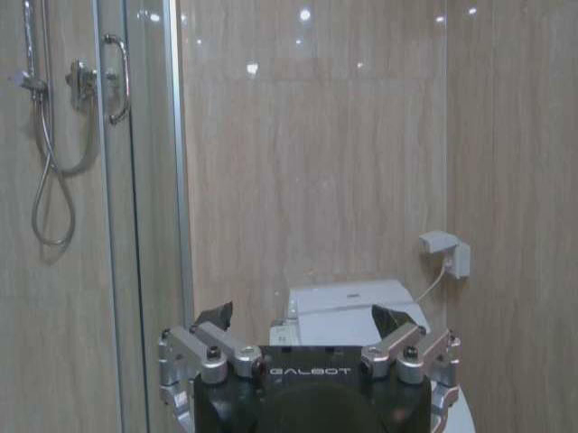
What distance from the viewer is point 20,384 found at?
114.6 cm

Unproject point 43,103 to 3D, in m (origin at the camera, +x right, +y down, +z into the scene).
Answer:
(-0.936, -0.336, 1.100)

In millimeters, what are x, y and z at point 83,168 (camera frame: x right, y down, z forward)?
(-819, -158, 1148)

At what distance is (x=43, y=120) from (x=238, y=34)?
2.558 feet

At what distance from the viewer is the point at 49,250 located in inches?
45.15

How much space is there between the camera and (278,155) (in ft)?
4.033

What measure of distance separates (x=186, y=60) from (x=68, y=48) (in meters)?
0.447

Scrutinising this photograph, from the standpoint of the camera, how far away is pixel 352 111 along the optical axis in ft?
4.111

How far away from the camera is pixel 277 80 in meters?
1.199

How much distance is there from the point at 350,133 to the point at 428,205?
0.413 m

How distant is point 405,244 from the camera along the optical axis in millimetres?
1260

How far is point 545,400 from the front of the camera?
0.857m

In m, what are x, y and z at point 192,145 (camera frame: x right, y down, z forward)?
(-0.400, -0.232, 1.190)

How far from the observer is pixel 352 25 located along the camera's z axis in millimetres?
1188

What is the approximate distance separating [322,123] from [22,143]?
3.887 ft

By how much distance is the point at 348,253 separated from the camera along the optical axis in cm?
124.3

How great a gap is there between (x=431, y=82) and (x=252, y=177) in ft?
2.748

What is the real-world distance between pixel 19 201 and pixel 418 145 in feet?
5.351
